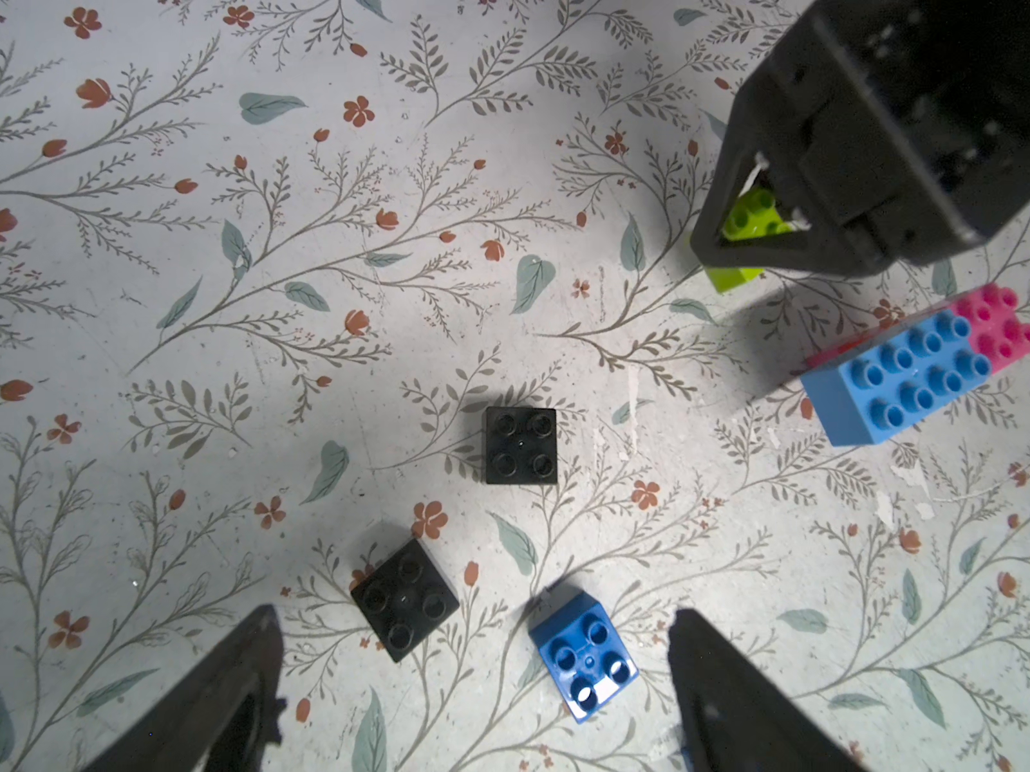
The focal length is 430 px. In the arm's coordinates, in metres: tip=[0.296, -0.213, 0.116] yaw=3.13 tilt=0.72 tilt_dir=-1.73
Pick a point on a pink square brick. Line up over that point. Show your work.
Pink square brick: pixel (1001, 327)
Spot straight below the gripper: (458, 565)
Gap right in the picture ≈ 0.226 m
Gap up in the picture ≈ 0.094 m
Picture right, in the arm's axes = (cos(yaw), sin(yaw)) = (cos(3.13), sin(3.13)) = (-1.000, 0.012)
Picture up, in the arm's axes = (-sin(yaw), cos(yaw)) = (-0.012, -1.000)
Move = gap right × picture right + gap up × picture up = 0.226 × (-1.000, 0.012) + 0.094 × (-0.012, -1.000) = (-0.227, -0.091) m
Goal = tip + move = (0.296, -0.213) + (-0.227, -0.091) = (0.069, -0.304) m
Length of the move = √((-0.227)² + (-0.091)²) = 0.245 m
Lined up to begin with (within 0.02 m)? 0.245 ≥ 0.02, so no
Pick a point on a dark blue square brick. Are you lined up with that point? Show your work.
Dark blue square brick: pixel (584, 655)
Spot straight below the gripper: (458, 565)
Gap right in the picture ≈ 0.050 m
Gap up in the picture ≈ -0.030 m
Picture right, in the arm's axes = (cos(yaw), sin(yaw)) = (cos(3.13), sin(3.13)) = (-1.000, 0.012)
Picture up, in the arm's axes = (-sin(yaw), cos(yaw)) = (-0.012, -1.000)
Move = gap right × picture right + gap up × picture up = 0.050 × (-1.000, 0.012) + (-0.030) × (-0.012, -1.000) = (-0.050, 0.031) m
Goal = tip + move = (0.296, -0.213) + (-0.050, 0.031) = (0.246, -0.182) m
Length of the move = √((-0.050)² + 0.031²) = 0.059 m
Lined up (within 0.02 m)? 0.059 ≥ 0.02, so no
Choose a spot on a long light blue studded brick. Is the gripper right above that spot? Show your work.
Long light blue studded brick: pixel (893, 380)
Spot straight below the gripper: (458, 565)
Gap right in the picture ≈ 0.168 m
Gap up in the picture ≈ 0.070 m
Picture right, in the arm's axes = (cos(yaw), sin(yaw)) = (cos(3.13), sin(3.13)) = (-1.000, 0.012)
Picture up, in the arm's axes = (-sin(yaw), cos(yaw)) = (-0.012, -1.000)
Move = gap right × picture right + gap up × picture up = 0.168 × (-1.000, 0.012) + 0.070 × (-0.012, -1.000) = (-0.169, -0.068) m
Goal = tip + move = (0.296, -0.213) + (-0.169, -0.068) = (0.127, -0.281) m
Length of the move = √((-0.169)² + (-0.068)²) = 0.182 m
Lined up (within 0.02 m)? 0.182 ≥ 0.02, so no
